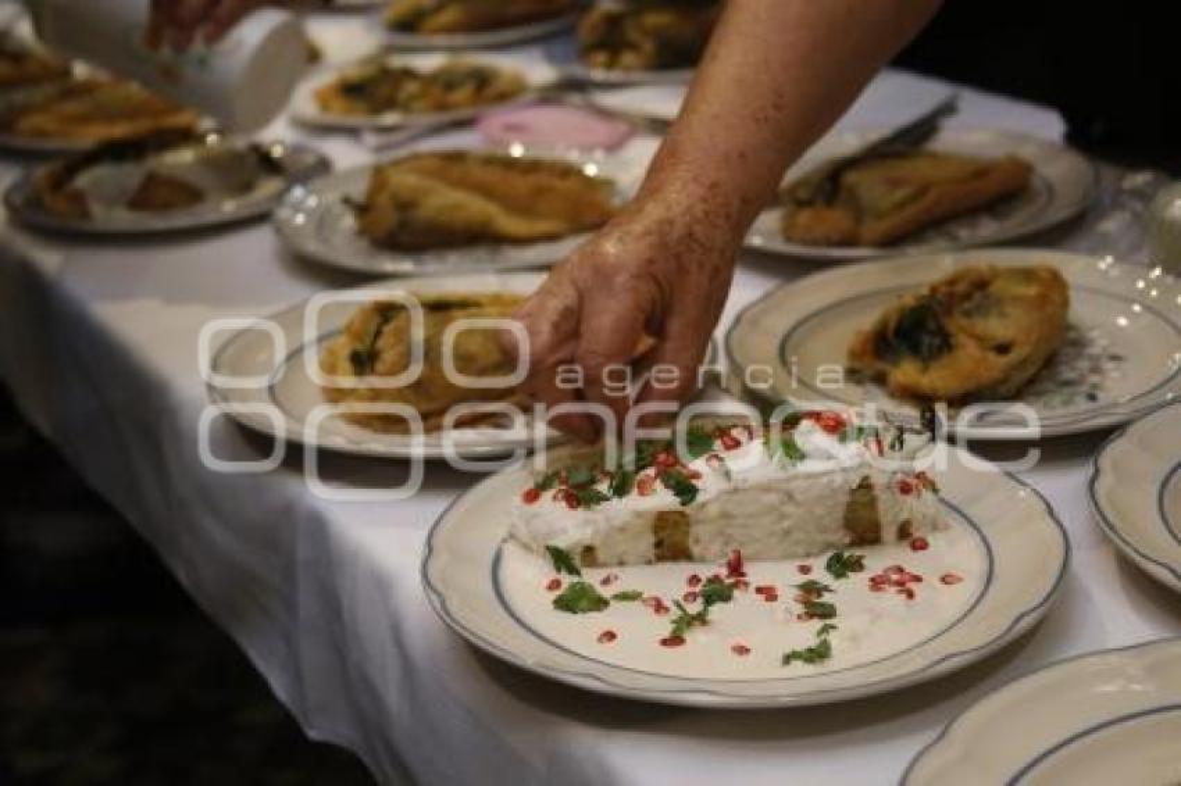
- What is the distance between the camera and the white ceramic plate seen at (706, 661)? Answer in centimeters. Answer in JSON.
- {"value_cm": 111.2}
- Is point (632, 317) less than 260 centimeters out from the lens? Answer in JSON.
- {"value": true}
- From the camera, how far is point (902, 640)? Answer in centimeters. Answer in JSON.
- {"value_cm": 111.2}
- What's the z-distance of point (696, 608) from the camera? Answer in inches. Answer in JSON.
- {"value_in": 45.6}
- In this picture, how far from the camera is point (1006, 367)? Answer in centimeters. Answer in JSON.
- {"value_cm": 134.2}
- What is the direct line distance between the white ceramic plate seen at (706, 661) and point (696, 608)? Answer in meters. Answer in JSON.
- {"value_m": 0.050}
